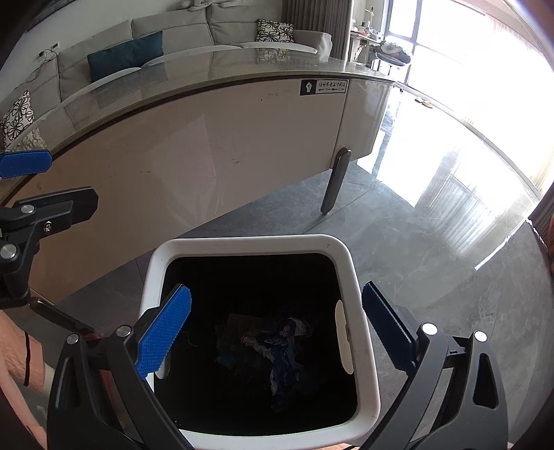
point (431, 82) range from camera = 213.6cm
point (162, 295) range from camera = 17.6cm
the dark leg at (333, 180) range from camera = 51.6cm
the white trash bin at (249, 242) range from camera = 20.6cm
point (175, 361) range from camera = 18.9cm
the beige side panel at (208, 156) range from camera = 27.6cm
